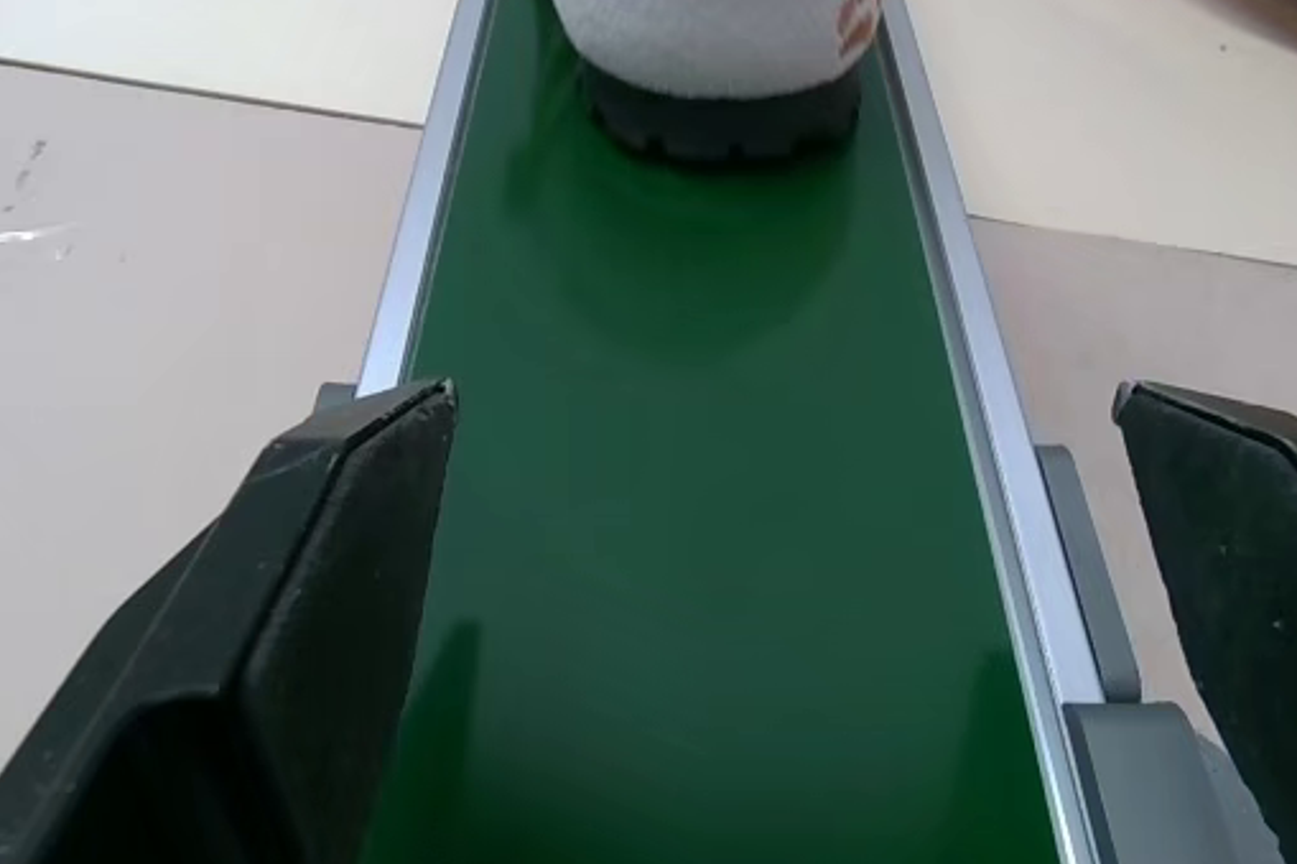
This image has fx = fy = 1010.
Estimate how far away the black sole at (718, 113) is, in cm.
17.7
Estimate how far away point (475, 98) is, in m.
0.181
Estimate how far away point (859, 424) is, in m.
0.137
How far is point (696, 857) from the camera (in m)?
0.097
